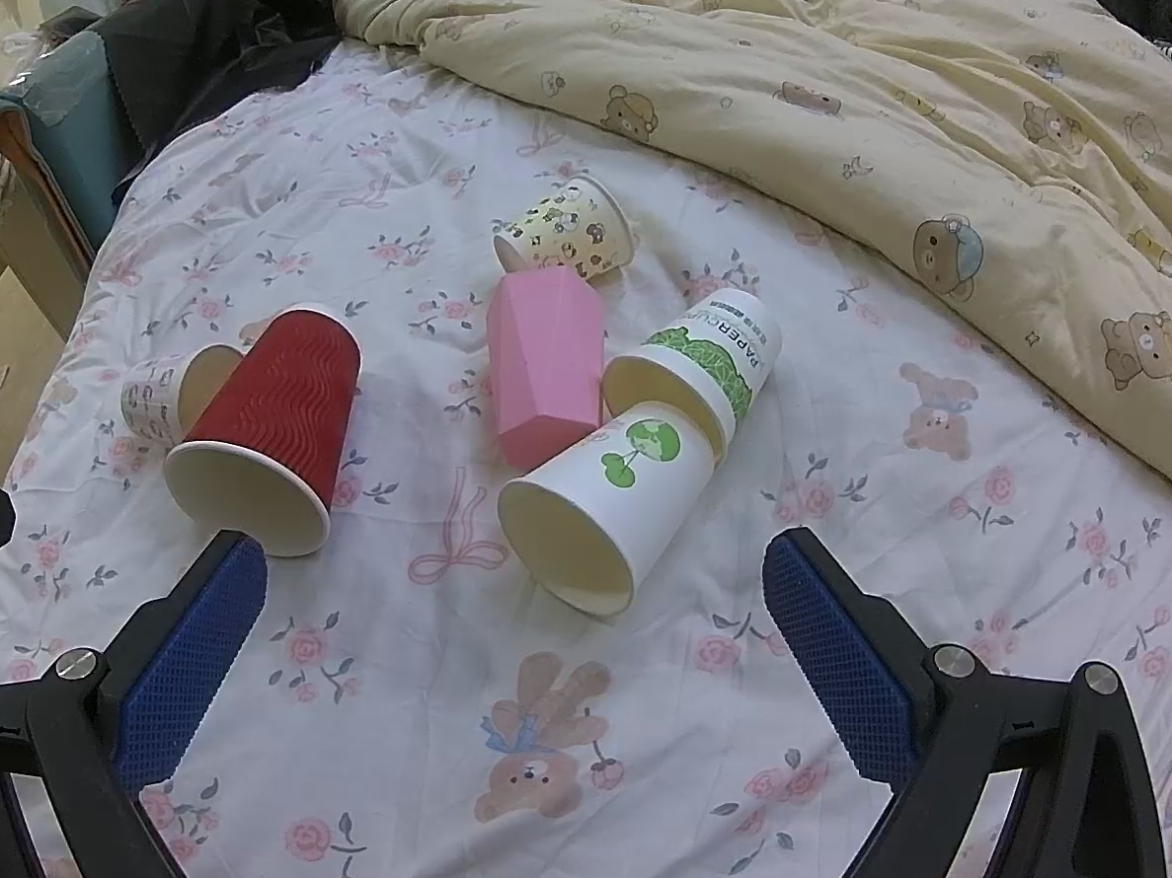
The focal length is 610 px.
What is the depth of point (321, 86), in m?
0.726
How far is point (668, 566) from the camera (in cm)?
26.3
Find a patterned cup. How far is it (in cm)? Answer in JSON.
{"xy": [579, 229], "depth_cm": 36.7}
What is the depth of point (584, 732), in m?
0.212
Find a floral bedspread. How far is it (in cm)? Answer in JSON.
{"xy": [343, 812], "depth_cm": 19.7}
